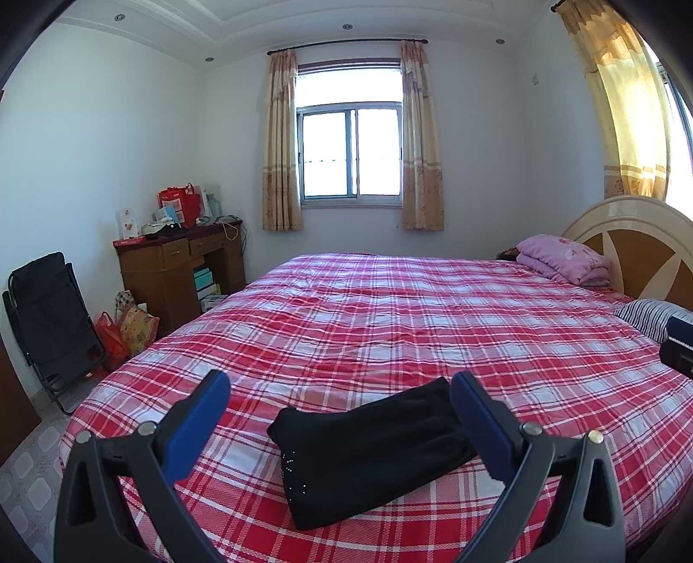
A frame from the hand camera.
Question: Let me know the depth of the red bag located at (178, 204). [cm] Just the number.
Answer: 192.5

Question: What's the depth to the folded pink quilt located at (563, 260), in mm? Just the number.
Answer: 999

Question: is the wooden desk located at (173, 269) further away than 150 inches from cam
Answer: no

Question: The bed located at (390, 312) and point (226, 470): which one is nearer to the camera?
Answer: point (226, 470)

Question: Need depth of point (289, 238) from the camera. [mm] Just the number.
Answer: 2516

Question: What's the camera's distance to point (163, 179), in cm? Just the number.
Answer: 192.5

